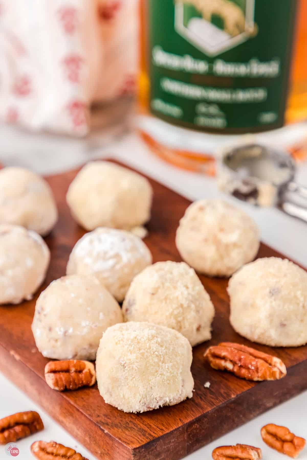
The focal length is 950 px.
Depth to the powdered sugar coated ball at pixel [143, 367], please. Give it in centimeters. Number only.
30.3
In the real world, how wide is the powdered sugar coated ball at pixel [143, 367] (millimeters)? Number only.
30
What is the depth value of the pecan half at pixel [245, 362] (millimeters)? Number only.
317
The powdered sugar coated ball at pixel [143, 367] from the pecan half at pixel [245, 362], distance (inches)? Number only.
1.4
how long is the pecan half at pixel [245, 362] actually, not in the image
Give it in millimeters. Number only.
28
